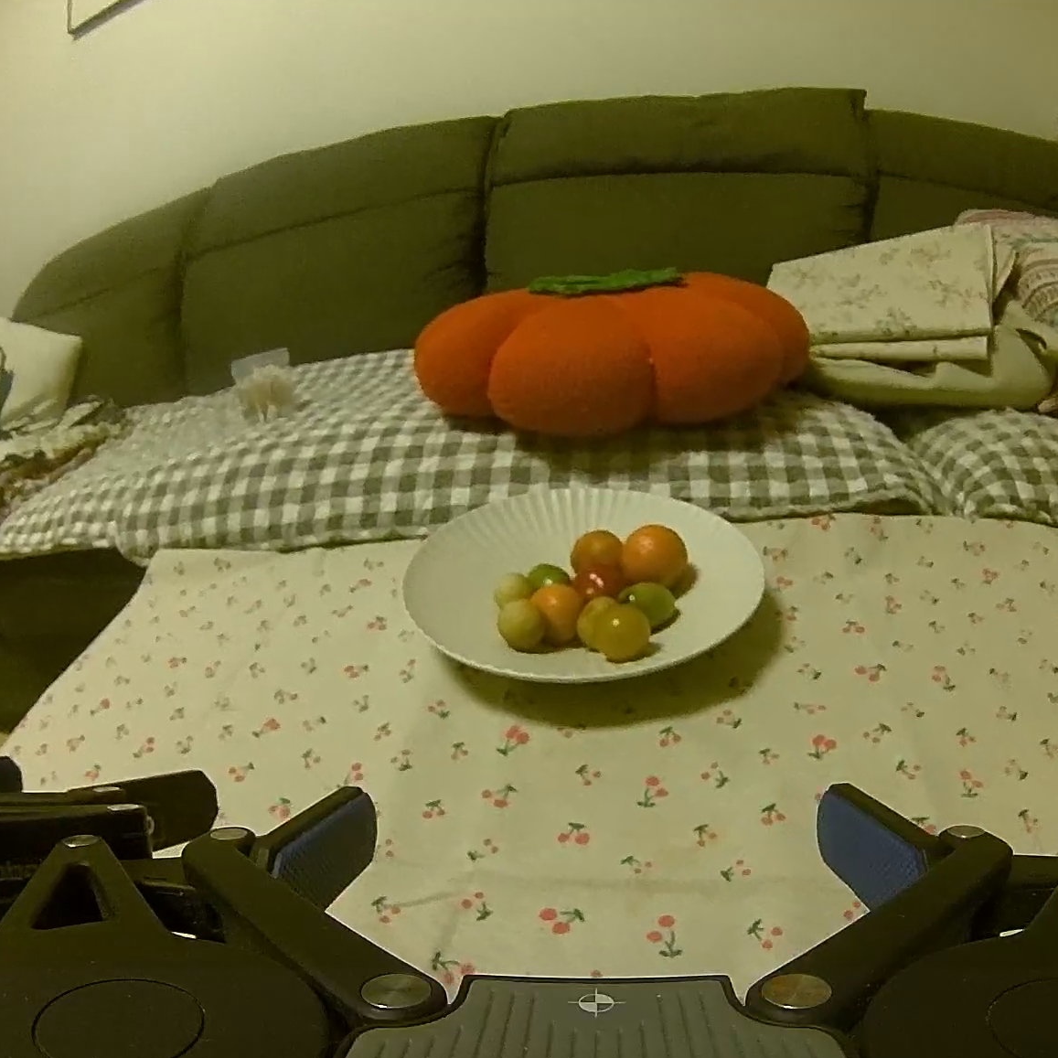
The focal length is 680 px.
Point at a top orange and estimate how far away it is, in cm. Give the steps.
Pixel: (655, 554)
Opposite edges: (621, 550), (687, 560)
Size in pixels = √((687 - 621)² + (560 - 550)²) = 67 px
Physical size ≈ 3.9 cm
Depth = focal length × physical size / size in pixels = 680 × 3.9 / 67 = 39.6 cm
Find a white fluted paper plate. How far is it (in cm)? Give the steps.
Pixel: (457, 567)
Opposite edges: (403, 585), (764, 585)
Size in pixels = 764 - 403 = 361 px
Physical size ≈ 20.4 cm
Depth = focal length × physical size / size in pixels = 680 × 20.4 / 361 = 38.4 cm
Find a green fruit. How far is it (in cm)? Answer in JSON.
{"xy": [655, 600], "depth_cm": 37.2}
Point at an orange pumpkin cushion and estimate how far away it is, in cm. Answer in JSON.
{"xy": [594, 356], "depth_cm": 47.3}
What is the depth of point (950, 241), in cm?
59.8
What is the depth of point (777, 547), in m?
0.460
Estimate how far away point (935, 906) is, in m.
0.069
